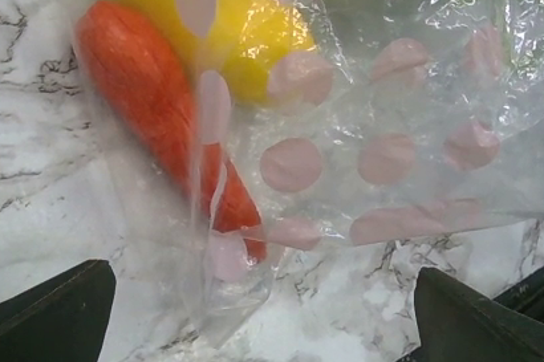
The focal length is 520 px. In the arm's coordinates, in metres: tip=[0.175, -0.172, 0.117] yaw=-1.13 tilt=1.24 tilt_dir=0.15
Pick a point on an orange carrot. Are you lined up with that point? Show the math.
Orange carrot: pixel (134, 68)
Going straight down, the gripper lands at: (110, 305)
Offset right in the picture ~ -0.013 m (as if seen from straight overhead; perspective puts the point's pixel right of the landing spot)
Offset up in the picture ~ 0.095 m
Picture right, in the arm's axes = (cos(yaw), sin(yaw)) = (cos(-1.13), sin(-1.13)) = (0.427, -0.904)
Picture up, in the arm's axes = (-sin(yaw), cos(yaw)) = (0.904, 0.427)
Move = offset right * picture right + offset up * picture up = -0.013 * (0.427, -0.904) + 0.095 * (0.904, 0.427) = (0.080, 0.052) m
New position = tip + move = (0.175, -0.172) + (0.080, 0.052) = (0.255, -0.120) m
Distance to move = sqrt(0.080**2 + 0.052**2) = 0.095 m
Lined up (within 0.02 m)? 0.095 >= 0.02, so no
